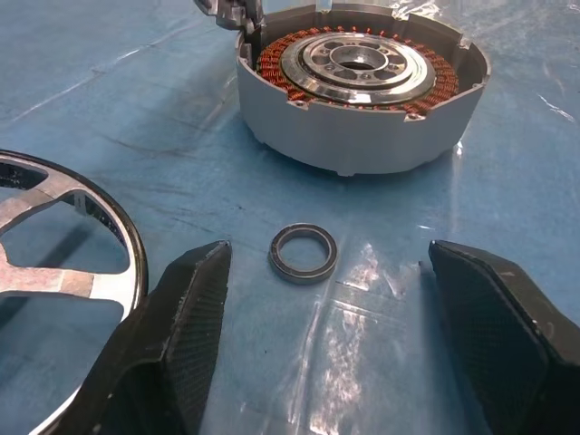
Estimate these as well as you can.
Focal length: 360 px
How far away from the viewer does point (413, 20) sit, in centimetres? Round it. Return JSON.
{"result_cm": 16}
So how far is point (79, 328) from point (199, 221), in centimetres? Round it. Return JSON.
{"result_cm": 4}
If I drew a straight line from point (38, 248) to point (439, 362), how long would it be, in centimetres? Round it. Return JSON.
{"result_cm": 12}
